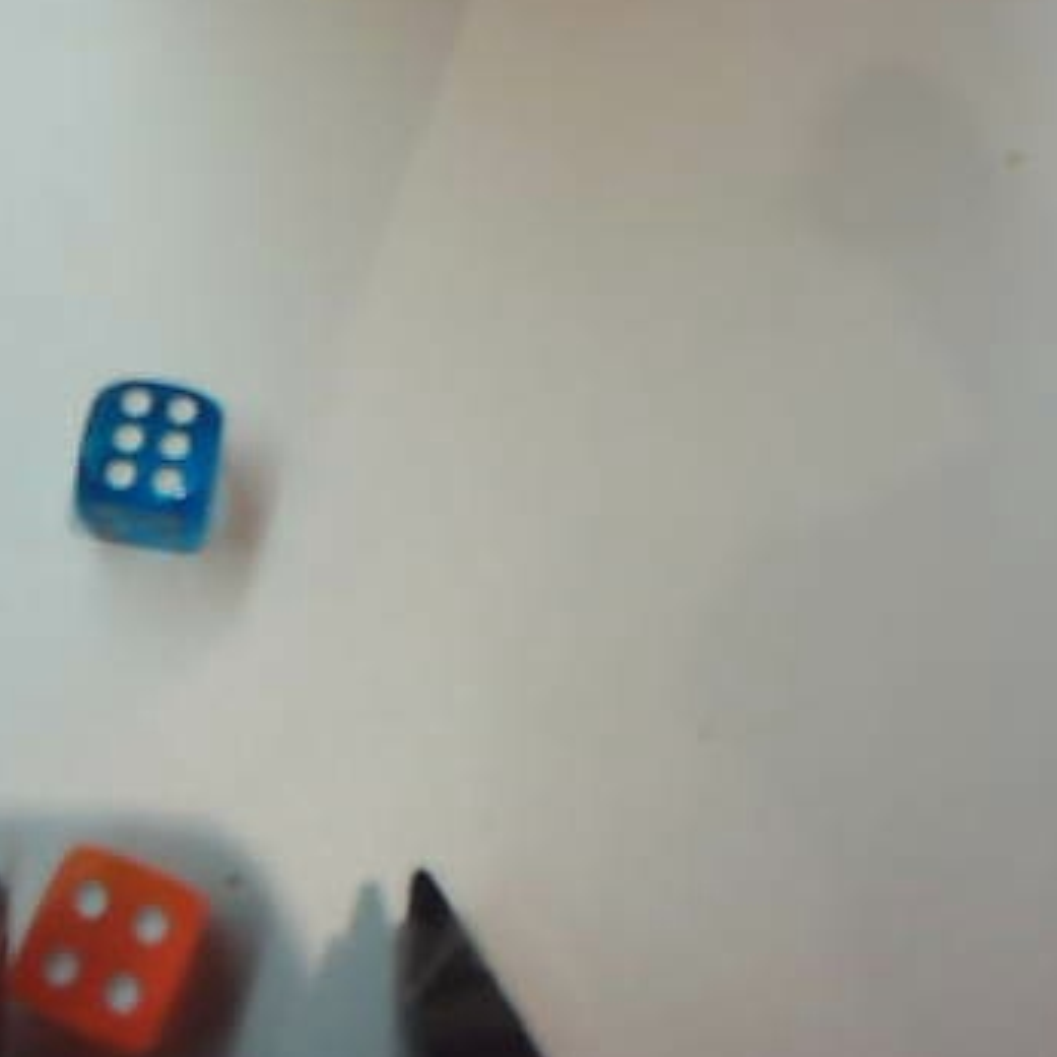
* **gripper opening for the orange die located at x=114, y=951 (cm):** 1.2
